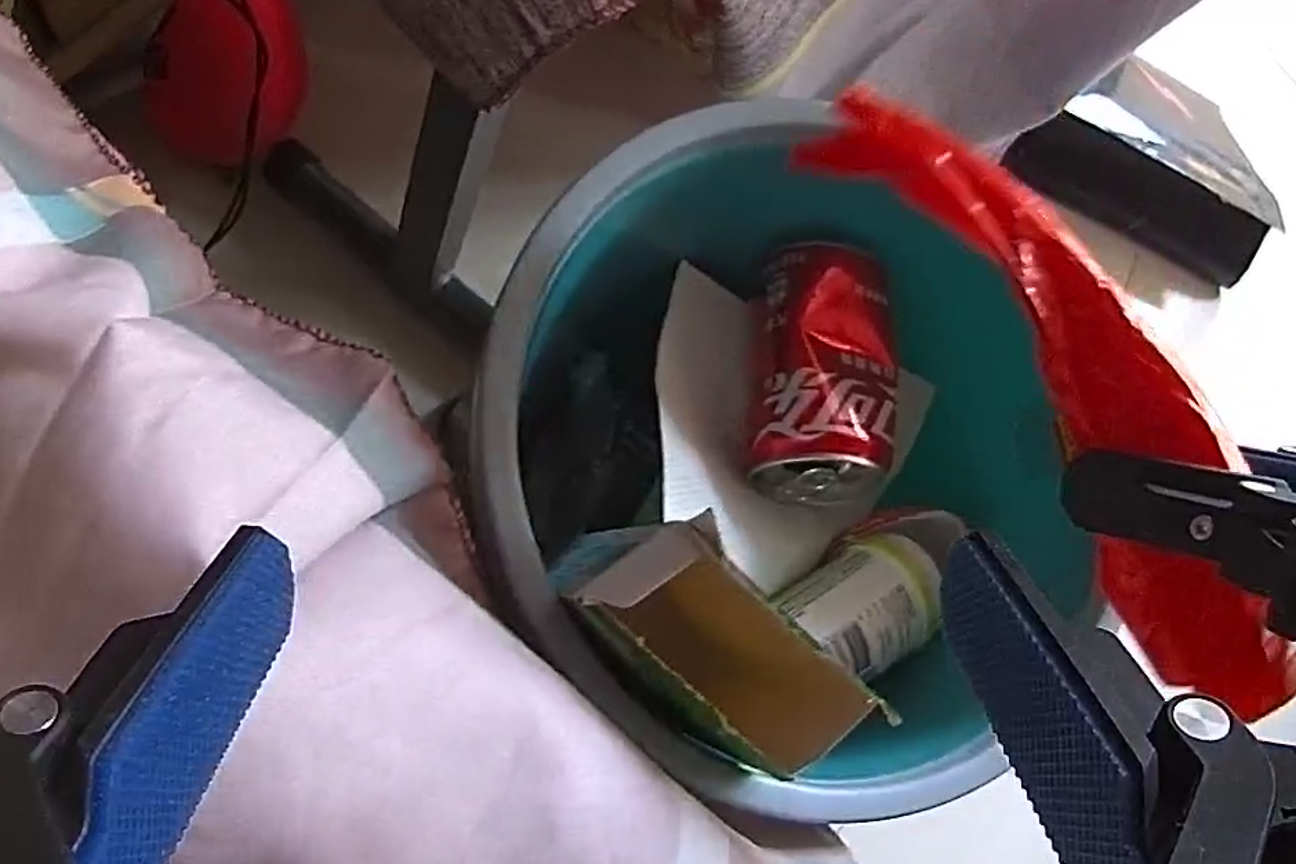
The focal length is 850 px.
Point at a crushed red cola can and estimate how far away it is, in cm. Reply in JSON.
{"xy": [823, 383], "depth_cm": 30.2}
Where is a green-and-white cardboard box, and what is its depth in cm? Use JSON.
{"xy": [733, 659], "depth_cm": 17.7}
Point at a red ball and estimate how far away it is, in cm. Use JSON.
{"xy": [222, 65], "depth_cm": 57.7}
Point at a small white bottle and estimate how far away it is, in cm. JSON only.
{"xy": [878, 596], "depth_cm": 29.8}
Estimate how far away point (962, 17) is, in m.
0.426
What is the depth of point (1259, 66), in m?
1.188
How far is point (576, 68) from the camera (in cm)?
80.3
